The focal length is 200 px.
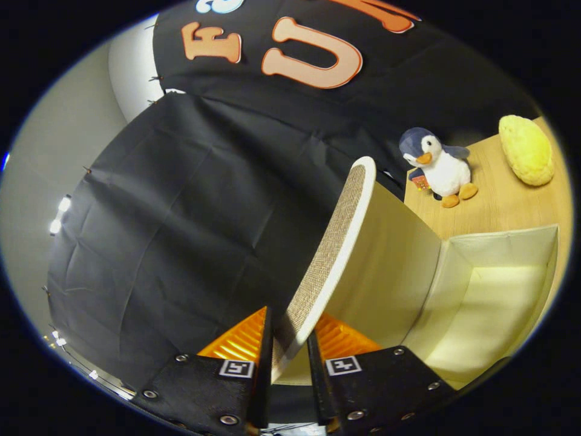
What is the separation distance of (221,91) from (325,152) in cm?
64.6

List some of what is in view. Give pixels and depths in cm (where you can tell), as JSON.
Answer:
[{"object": "light wooden table", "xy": [504, 203]}, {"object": "blue-and-white plush penguin", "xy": [437, 166], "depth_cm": 33.9}, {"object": "cream fabric storage box", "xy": [498, 290]}, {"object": "yellow fuzzy cushion", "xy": [528, 150]}]

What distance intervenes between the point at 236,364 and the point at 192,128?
103.5cm

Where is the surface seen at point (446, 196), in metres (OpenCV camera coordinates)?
(0.374, -0.064, 0.367)

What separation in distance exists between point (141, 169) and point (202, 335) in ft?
2.649

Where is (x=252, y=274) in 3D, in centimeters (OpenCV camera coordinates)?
(-13.3, 22.3, 65.6)

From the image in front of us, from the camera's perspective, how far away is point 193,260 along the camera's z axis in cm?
61.7

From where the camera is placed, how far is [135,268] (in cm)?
54.2

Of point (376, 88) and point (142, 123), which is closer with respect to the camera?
point (376, 88)

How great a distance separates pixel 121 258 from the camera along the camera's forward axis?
533 millimetres

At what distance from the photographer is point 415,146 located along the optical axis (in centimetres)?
33.3

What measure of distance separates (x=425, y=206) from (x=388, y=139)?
1.333 feet

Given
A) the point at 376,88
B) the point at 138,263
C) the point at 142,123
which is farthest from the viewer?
the point at 142,123

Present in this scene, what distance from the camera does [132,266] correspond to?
0.539 metres

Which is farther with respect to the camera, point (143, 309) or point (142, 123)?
point (142, 123)

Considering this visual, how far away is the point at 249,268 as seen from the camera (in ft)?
2.160

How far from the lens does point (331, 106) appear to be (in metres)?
0.655

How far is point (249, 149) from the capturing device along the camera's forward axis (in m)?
0.817
